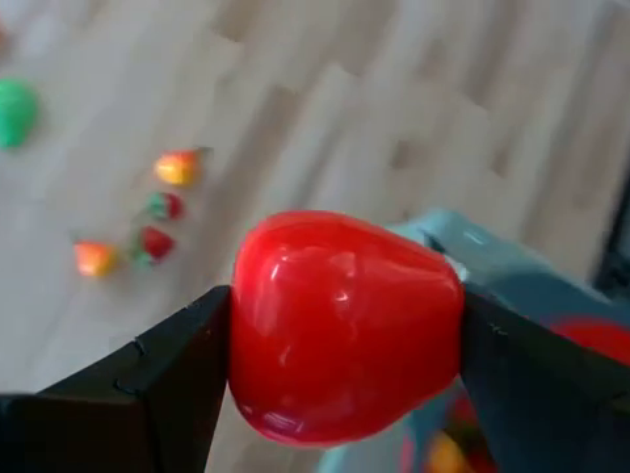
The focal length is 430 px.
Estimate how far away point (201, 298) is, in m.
0.10
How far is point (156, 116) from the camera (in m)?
0.41
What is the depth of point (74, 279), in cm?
37.5
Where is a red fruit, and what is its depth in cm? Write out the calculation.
Location: (344, 327)
Endpoints: (231, 325), (459, 334)
Size in pixels = sqrt((459 - 231)^2 + (334 - 325)^2) = 228 px
Real size ≈ 5.0 cm
Depth = focal length * real size / size in pixels = 430 * 5.0 / 228 = 9.4 cm
